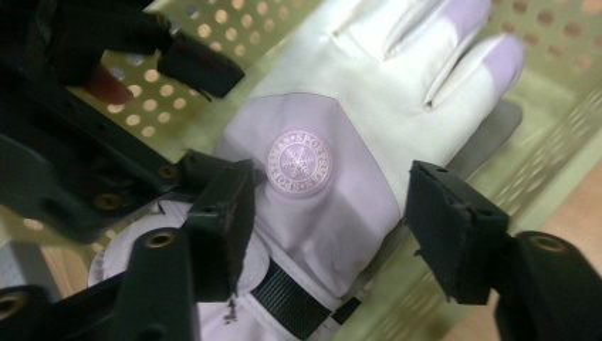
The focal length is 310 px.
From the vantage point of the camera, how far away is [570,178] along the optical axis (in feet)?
0.33

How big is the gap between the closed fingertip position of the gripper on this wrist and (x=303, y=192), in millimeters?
20

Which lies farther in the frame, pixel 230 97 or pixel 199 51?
pixel 230 97

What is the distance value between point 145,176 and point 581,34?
22.1 cm

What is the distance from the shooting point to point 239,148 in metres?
0.15

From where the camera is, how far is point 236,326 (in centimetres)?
11.7

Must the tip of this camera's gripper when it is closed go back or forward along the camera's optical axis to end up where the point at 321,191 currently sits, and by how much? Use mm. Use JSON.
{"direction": "forward", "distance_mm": 20}

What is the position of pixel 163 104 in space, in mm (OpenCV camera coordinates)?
(-95, -47, 215)

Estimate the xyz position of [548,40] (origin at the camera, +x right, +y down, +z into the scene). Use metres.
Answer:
(0.144, -0.075, 0.176)

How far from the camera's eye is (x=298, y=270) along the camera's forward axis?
11.9 cm

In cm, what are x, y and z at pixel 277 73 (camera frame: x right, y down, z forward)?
(-1.1, -4.9, 15.5)

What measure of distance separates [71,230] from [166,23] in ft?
0.35

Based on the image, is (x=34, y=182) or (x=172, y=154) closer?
(x=34, y=182)

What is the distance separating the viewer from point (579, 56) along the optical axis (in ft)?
0.56

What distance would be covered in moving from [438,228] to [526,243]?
20 mm

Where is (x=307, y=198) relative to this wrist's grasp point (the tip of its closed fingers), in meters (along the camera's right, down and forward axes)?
(-0.006, 0.003, 0.019)

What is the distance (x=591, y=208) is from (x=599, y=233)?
0.045 ft

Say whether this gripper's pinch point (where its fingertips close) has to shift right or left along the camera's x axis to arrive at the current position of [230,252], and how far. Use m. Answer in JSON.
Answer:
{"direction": "left", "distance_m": 0.026}

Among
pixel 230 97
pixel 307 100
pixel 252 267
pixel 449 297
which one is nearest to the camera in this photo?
pixel 449 297

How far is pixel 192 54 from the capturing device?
0.15m

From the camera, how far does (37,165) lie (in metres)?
0.08

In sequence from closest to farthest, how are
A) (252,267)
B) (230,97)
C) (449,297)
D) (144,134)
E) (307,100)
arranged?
(449,297) < (252,267) < (307,100) < (144,134) < (230,97)

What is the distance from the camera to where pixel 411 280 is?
16.9 centimetres

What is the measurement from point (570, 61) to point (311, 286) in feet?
0.64

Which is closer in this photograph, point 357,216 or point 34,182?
point 34,182

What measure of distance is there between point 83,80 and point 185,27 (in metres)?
0.08

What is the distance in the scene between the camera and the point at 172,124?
0.23 metres
